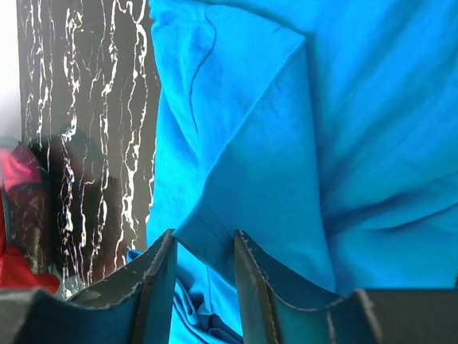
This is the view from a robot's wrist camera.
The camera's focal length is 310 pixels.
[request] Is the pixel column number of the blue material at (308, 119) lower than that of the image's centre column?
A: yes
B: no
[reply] B
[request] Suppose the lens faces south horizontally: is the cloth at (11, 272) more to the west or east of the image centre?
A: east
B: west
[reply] A
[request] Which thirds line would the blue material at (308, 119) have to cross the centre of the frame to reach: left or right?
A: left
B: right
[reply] A
